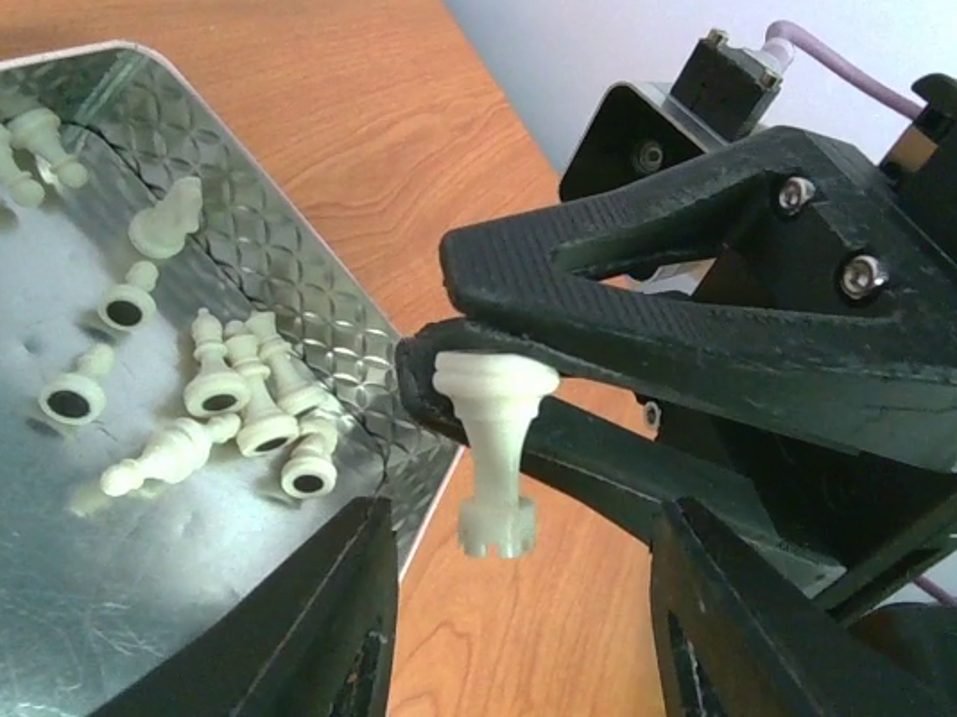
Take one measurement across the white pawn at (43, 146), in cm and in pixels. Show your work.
Actual size ~ 2.3 cm
Edge pixels: (26, 114), (64, 185)
Size in the image = sqrt((64 - 26)**2 + (185 - 114)**2) = 81 px
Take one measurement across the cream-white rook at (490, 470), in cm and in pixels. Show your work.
Actual size ~ 2.8 cm
Edge pixels: (485, 555), (497, 355)
Size in the image = sqrt((497 - 485)**2 + (555 - 355)**2) = 200 px
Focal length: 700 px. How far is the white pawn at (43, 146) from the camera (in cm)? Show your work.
Depth = focal length * actual size / size in the image = 700 * 2.3 / 81 = 19.9 cm
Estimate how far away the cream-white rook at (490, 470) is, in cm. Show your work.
Depth = focal length * actual size / size in the image = 700 * 2.8 / 200 = 9.8 cm
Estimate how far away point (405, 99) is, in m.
0.426
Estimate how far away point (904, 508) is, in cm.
10.9
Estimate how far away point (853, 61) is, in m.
0.518
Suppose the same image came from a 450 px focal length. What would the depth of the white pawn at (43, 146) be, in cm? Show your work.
Depth = focal length * actual size / size in the image = 450 * 2.3 / 81 = 12.8 cm
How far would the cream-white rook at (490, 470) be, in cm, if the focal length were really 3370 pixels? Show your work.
Depth = focal length * actual size / size in the image = 3370 * 2.8 / 200 = 47.2 cm
